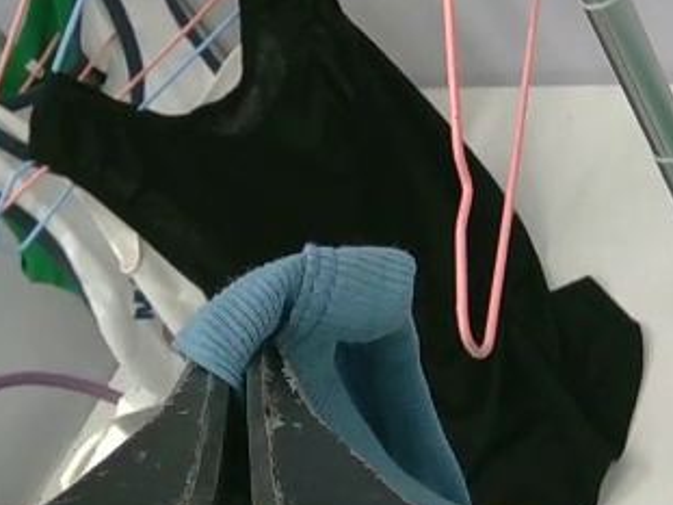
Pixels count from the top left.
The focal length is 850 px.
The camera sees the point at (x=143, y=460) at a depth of 88 mm.
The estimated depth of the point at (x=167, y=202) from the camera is 624 mm.
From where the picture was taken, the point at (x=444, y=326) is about 778 mm away.
